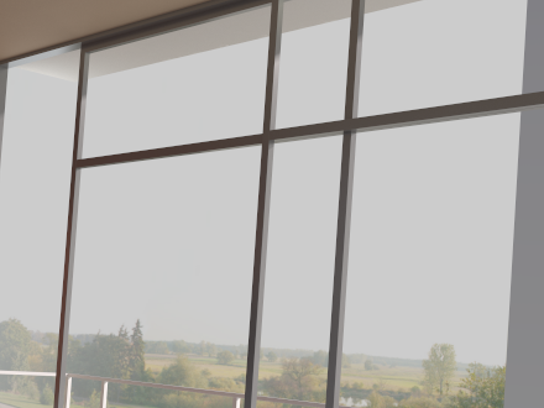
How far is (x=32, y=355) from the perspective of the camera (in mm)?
23652

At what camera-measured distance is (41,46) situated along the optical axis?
22.8ft

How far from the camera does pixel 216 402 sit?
2389 centimetres

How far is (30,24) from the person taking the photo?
6.46 meters

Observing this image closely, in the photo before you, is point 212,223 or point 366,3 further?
point 212,223

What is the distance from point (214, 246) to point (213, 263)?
15.2 inches

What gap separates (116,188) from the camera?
24286 millimetres

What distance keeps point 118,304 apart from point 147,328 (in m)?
0.84

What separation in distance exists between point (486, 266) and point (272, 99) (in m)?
20.0

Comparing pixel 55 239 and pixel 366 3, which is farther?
pixel 55 239

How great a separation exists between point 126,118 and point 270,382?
6683mm

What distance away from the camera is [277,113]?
2481 centimetres

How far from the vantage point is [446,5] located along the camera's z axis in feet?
83.5

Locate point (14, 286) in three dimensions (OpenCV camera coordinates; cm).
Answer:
(-567, 180, 2381)

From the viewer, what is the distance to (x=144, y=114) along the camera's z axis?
24.5 m

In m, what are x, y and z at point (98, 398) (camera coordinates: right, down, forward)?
(-3.81, 4.27, 23.66)

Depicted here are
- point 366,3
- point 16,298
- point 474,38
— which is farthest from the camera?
point 474,38

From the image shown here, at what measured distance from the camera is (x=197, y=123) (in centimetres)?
2461

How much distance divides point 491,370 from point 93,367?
884 centimetres

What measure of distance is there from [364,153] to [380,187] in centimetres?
83

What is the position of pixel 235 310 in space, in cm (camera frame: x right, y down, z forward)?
(-81, 237, 2417)

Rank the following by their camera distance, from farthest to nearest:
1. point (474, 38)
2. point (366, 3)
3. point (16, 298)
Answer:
point (474, 38) > point (16, 298) > point (366, 3)

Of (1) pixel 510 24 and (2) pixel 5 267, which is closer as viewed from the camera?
(2) pixel 5 267
